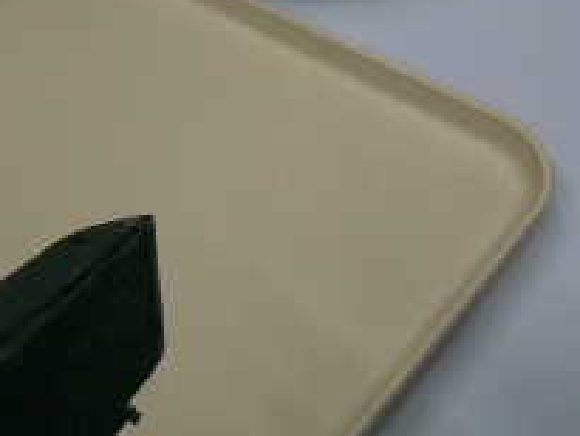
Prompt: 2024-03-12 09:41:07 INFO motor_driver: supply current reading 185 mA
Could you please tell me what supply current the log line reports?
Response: The log line reports a supply current of 185 mA.

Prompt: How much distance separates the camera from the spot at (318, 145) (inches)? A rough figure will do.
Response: Maybe 9 inches.

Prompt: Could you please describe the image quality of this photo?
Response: The photo looks soft and slightly grainy, with little fine detail.

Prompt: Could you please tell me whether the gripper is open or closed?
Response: I'm afraid it isn't clear, as only one dark, angular piece that may be part of the gripper is visible.

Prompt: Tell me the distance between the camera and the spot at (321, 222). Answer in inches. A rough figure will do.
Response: Roughly 8 inches.

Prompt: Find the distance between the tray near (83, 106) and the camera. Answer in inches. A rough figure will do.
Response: It's roughly 11 inches from the lens.

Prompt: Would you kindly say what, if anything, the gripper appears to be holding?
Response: Nothing can be seen held by the dark part at the left edge, though the rest of the gripper may be out of view.

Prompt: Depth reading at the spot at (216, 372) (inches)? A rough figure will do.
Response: The camera is 7 inches from the spot at (216, 372).

